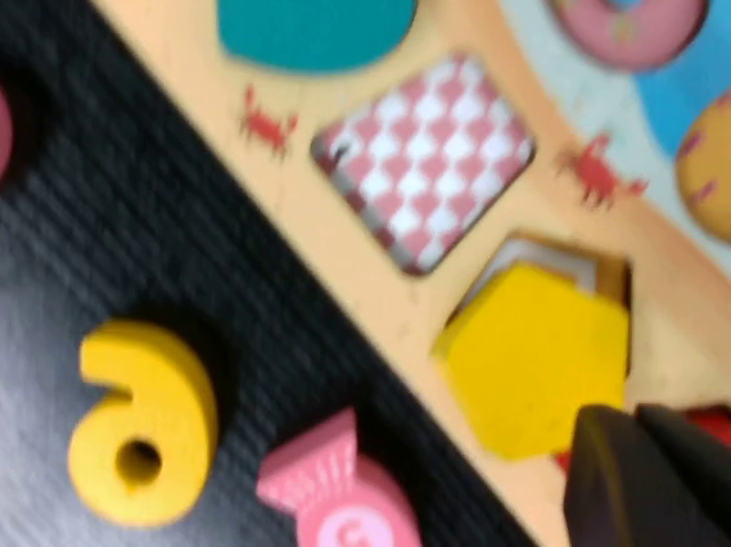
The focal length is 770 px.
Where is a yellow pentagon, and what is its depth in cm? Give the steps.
Pixel: (538, 355)
Edge pixels: (465, 416), (609, 299)
Span in the image = √((609 − 465)² + (416 − 299)²) = 186 px
Real span ≈ 3.4 cm
Depth = focal length × real span ÷ span in the image = 770 × 3.4 ÷ 186 = 14.1 cm
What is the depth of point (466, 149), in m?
0.146
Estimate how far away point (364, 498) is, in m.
0.153
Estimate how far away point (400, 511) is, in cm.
15.4
